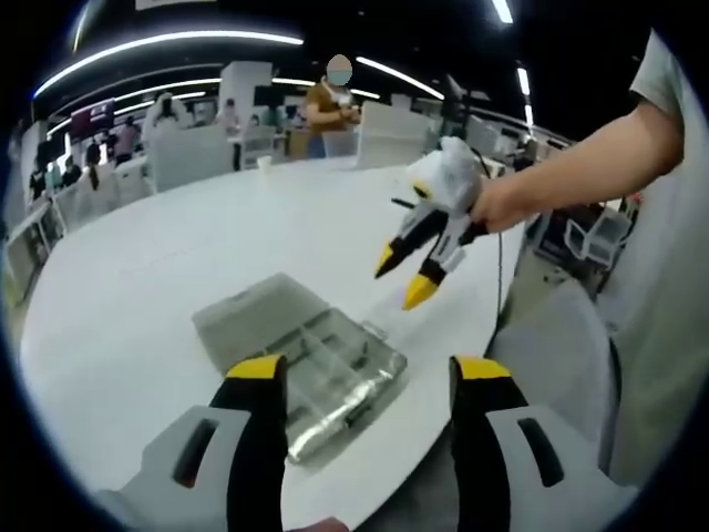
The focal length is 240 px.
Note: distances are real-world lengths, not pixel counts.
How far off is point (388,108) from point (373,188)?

The segment joining point (373,188) and point (388,108) has a length of 60.0cm.

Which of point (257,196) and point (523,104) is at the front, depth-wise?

Of the two, point (257,196) and point (523,104), the one nearest the camera is point (257,196).

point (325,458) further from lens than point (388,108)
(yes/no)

no

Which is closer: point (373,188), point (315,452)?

When point (373,188) and point (315,452) are compared by distance to the camera, the closer is point (315,452).

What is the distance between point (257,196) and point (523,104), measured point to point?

Straight-line distance, point (257,196) to point (523,104): 563.1cm.

